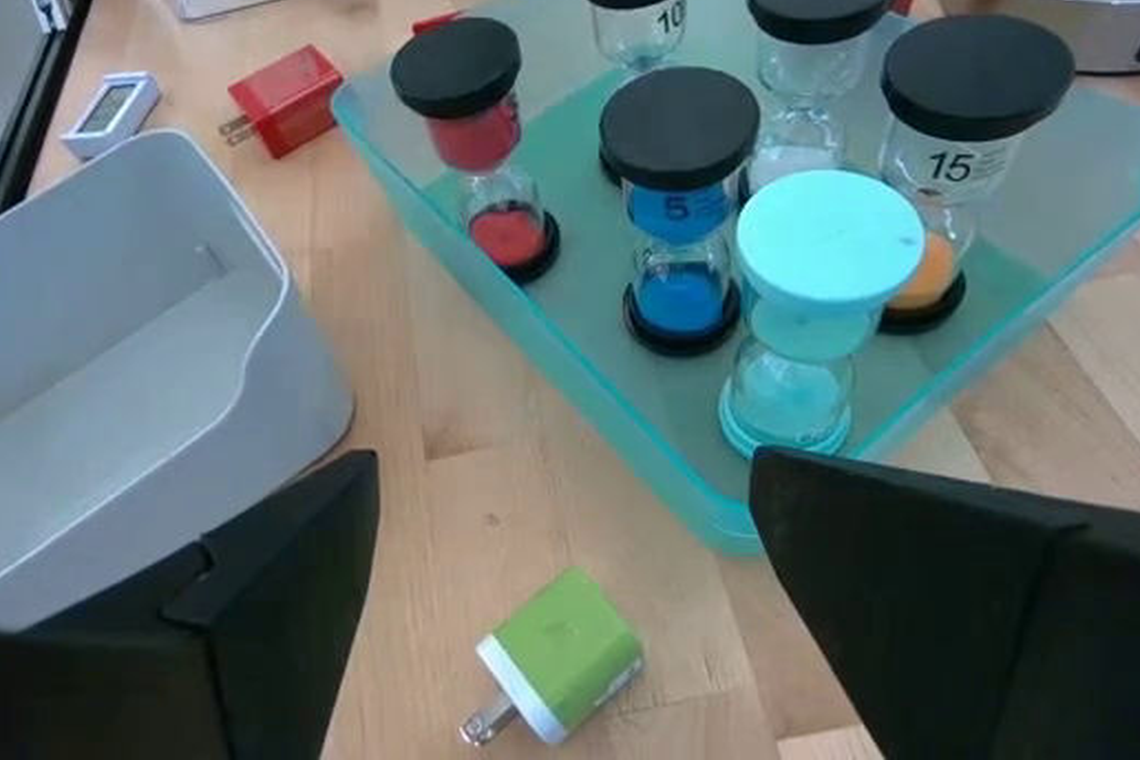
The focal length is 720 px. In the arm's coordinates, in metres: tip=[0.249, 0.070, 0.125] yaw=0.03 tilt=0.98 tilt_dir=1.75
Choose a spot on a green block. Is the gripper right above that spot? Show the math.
Green block: at (560, 655)
Spot straight below the gripper: (634, 649)
Gap right in the picture ~ -0.021 m
Gap up in the picture ~ -0.001 m
Picture right, in the arm's axes = (cos(yaw), sin(yaw)) = (cos(0.03), sin(0.03)) = (1.000, 0.030)
Picture up, in the arm's axes = (-sin(yaw), cos(yaw)) = (-0.030, 1.000)
Move = gap right * picture right + gap up * picture up = -0.021 * (1.000, 0.030) + (-0.001) * (-0.030, 1.000) = (-0.021, -0.002) m
New position = tip + move = (0.249, 0.070) + (-0.021, -0.002) = (0.228, 0.068) m
Length of the move = sqrt((-0.021)**2 + (-0.002)**2) = 0.021 m
Lined up (within 0.02 m)? 0.021 >= 0.02, so no
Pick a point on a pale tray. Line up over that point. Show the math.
Pale tray: at (49, 385)
Spot straight below the gripper: (634, 649)
Gap right in the picture ~ -0.263 m
Gap up in the picture ~ 0.135 m
Picture right, in the arm's axes = (cos(yaw), sin(yaw)) = (cos(0.03), sin(0.03)) = (1.000, 0.030)
Picture up, in the arm's axes = (-sin(yaw), cos(yaw)) = (-0.030, 1.000)
Move = gap right * picture right + gap up * picture up = -0.263 * (1.000, 0.030) + 0.135 * (-0.030, 1.000) = (-0.267, 0.127) m
New position = tip + move = (0.249, 0.070) + (-0.267, 0.127) = (-0.018, 0.197) m
Length of the move = sqrt((-0.267)**2 + 0.127**2) = 0.296 m
Lined up before the move (within 0.02 m)? 0.296 >= 0.02, so no
